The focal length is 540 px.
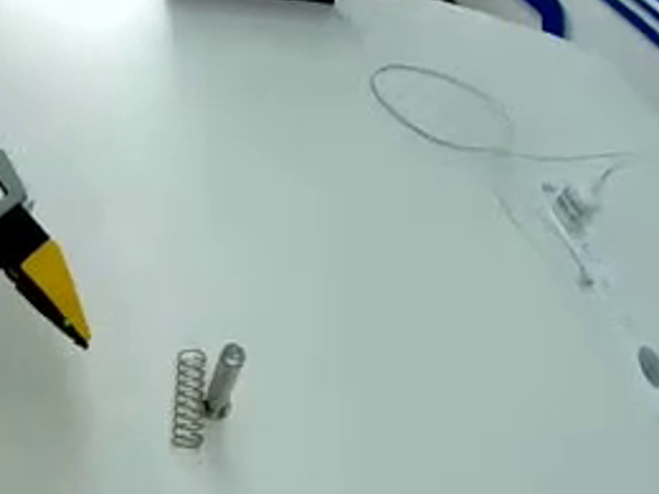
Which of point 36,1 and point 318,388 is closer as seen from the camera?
point 318,388

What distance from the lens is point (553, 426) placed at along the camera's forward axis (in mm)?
335

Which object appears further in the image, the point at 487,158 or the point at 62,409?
the point at 487,158

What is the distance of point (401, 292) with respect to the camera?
369mm

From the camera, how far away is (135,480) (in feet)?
0.755

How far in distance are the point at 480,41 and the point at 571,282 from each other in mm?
484

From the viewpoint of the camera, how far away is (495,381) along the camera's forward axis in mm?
344

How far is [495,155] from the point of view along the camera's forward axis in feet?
1.782

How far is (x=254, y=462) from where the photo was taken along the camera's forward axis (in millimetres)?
258

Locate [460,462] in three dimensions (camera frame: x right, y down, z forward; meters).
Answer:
(0.082, 0.125, 0.295)

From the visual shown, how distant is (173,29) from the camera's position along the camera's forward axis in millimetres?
533

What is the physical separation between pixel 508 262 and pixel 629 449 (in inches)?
7.23

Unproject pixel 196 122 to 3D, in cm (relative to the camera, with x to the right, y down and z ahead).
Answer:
(-10.8, -10.5, 42.8)

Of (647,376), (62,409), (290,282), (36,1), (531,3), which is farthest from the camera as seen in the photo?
(531,3)

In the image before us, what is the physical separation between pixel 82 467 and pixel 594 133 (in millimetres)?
748

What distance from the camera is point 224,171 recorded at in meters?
0.397

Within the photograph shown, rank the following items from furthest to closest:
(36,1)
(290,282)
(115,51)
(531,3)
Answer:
1. (531,3)
2. (36,1)
3. (115,51)
4. (290,282)

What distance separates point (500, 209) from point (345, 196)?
0.159 metres

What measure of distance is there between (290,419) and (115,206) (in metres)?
0.185

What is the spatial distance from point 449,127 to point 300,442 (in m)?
0.386

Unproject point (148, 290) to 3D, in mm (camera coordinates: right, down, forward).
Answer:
(-108, 25, 306)

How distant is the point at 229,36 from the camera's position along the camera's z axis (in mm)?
550

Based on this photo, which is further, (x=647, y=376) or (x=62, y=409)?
(x=647, y=376)
